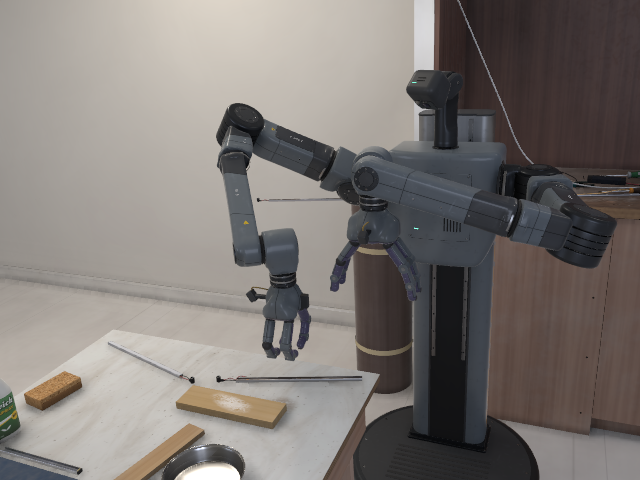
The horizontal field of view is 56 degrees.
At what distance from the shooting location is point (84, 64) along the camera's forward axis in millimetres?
3459

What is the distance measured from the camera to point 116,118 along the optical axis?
3.501 metres

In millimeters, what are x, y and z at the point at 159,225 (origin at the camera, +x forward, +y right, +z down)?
(3644, -979, -88)

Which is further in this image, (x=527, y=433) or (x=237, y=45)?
(x=237, y=45)

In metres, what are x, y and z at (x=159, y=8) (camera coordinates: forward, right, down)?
(3.161, -0.850, -1.225)

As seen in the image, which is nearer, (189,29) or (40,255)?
(189,29)

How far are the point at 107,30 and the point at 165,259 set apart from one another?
4.474 feet

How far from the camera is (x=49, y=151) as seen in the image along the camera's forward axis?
3.780m

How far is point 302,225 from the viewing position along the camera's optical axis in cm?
326.9

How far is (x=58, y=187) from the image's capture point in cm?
385.2

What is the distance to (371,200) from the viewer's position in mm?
1220

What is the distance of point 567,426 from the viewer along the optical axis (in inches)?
94.62

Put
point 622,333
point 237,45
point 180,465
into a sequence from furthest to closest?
point 237,45 > point 622,333 > point 180,465

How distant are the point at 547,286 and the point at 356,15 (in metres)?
1.505

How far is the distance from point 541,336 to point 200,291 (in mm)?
2100

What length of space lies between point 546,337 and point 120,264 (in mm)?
2680

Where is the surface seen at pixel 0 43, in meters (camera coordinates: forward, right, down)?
(3.641, -1.948, -1.198)

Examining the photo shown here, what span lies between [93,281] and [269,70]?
6.385 ft

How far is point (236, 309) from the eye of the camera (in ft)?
11.865

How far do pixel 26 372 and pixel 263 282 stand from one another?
1.323m

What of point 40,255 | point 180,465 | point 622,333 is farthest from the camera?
point 40,255

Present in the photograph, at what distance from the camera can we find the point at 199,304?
12.182 feet

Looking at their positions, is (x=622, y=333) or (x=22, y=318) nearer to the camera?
(x=622, y=333)
